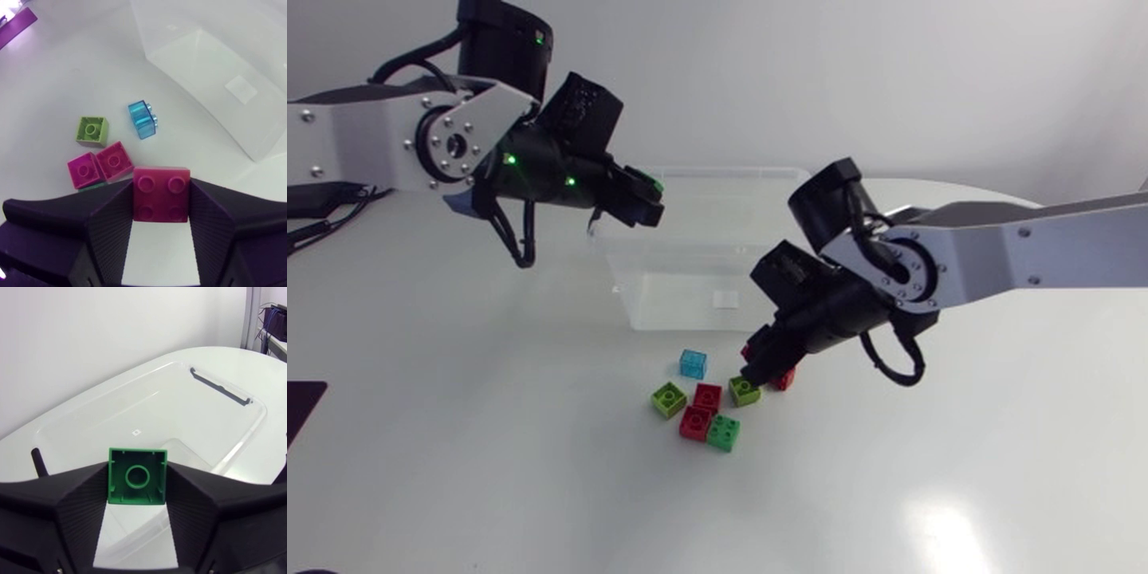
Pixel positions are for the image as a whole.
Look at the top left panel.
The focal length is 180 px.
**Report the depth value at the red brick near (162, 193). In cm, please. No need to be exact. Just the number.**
10

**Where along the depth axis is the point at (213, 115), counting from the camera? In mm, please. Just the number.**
214

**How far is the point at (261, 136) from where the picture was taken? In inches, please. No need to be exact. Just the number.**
8

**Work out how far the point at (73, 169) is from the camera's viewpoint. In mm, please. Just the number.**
190

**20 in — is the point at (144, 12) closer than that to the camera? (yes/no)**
Yes

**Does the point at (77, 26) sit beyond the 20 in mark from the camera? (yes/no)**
No

